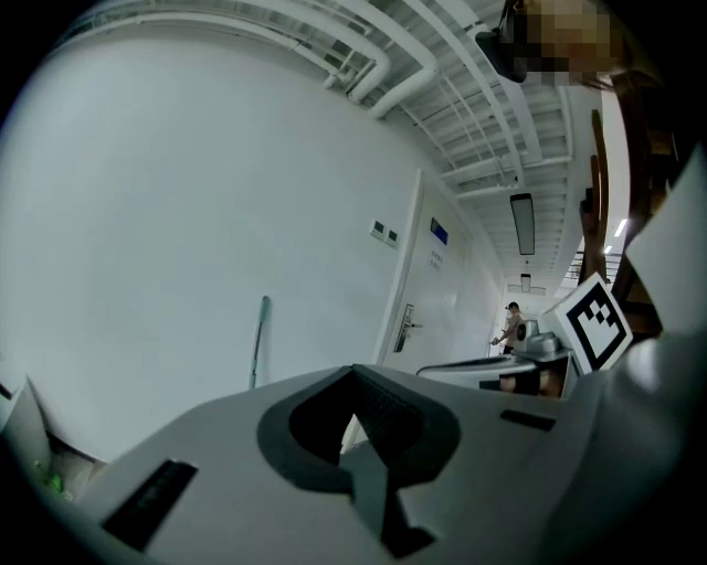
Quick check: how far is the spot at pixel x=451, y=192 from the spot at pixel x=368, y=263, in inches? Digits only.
50.7
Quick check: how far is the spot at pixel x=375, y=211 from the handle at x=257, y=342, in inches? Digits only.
33.2
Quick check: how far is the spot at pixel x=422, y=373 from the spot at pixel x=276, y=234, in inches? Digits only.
25.6
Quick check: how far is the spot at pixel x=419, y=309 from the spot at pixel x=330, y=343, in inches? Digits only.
27.7
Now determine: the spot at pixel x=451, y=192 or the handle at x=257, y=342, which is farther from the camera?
spot at pixel x=451, y=192
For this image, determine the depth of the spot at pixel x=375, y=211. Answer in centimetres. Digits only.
86.7
